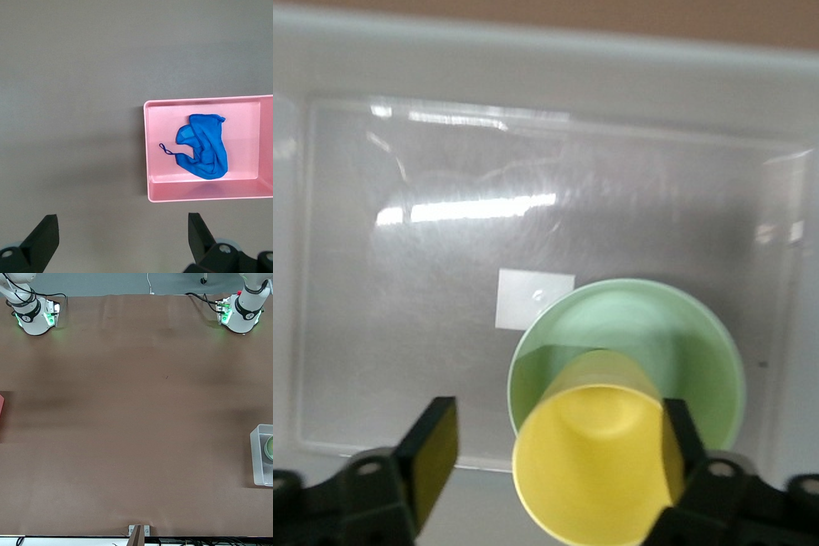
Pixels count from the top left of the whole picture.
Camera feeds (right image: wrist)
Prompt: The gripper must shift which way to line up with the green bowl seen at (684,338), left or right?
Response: The answer is right.

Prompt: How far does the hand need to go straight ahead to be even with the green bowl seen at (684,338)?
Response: Still 4.8 in.

